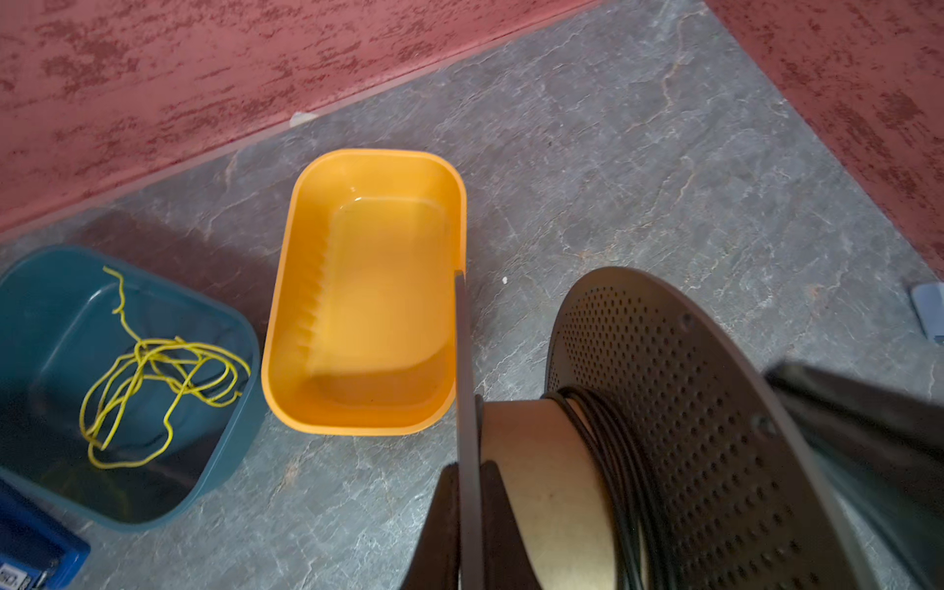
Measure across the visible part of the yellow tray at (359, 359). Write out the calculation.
Actual size ≈ 24.5 cm
Edge pixels: (353, 435), (377, 150)
Size in pixels = √((377 − 353)² + (435 − 150)²) = 286 px
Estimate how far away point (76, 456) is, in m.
0.285
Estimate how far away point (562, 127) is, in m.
0.419
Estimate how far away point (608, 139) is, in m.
0.416
